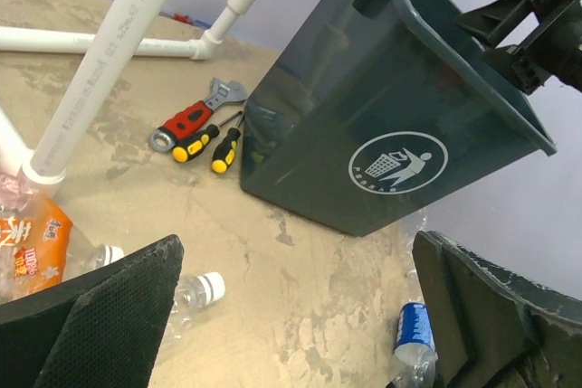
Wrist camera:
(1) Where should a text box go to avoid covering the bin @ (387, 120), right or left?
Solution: left
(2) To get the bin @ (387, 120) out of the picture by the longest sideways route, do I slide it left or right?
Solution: left
